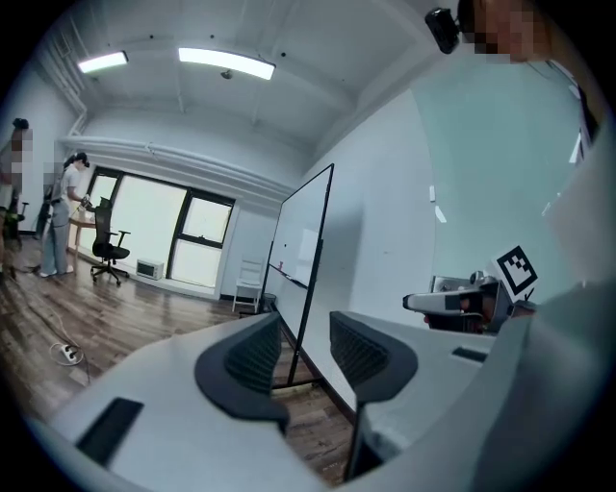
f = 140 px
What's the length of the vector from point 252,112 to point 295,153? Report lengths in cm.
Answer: 118.0 cm
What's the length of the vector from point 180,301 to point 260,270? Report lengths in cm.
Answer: 139.0 cm
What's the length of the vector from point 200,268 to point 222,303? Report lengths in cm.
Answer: 79.8 cm
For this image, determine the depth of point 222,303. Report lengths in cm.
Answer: 212.6 cm
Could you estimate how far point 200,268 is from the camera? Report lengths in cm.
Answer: 232.6 cm
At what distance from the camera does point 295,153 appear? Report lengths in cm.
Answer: 268.2 cm
